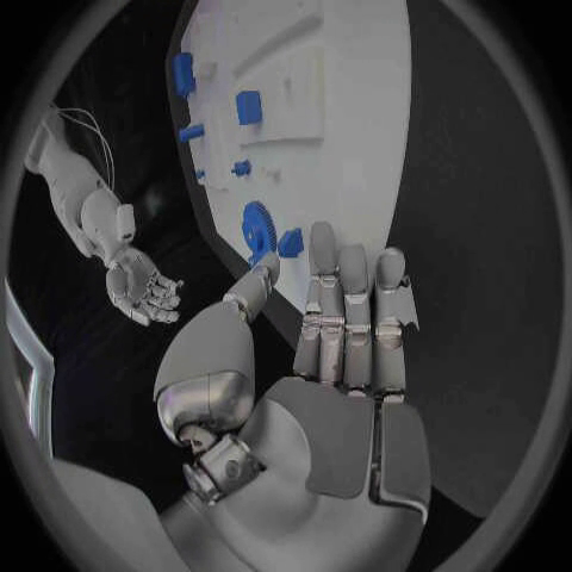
Input: Could you estimate how far the small blue peg at (291, 242) is from the camera?
1: 318 mm 2: 687 mm 3: 147 mm
Output: 3: 147 mm
Input: Distance from the small blue peg at (291, 242) to the spot at pixel (414, 229)?
1: 181 mm 2: 100 mm
Output: 2: 100 mm
Input: Work out how far the spot at pixel (207, 169) is from the camera's viewpoint.
1: 239 mm 2: 435 mm
Output: 1: 239 mm
Input: The spot at pixel (414, 229) vs the spot at pixel (197, 280): is the first one nearer the camera?
1: Yes 2: No
Output: 1: Yes
Input: How far off is the spot at pixel (374, 227) from whoever took this picture?
1: 26 mm 2: 13 mm 3: 99 mm 4: 51 mm
Output: 3: 99 mm
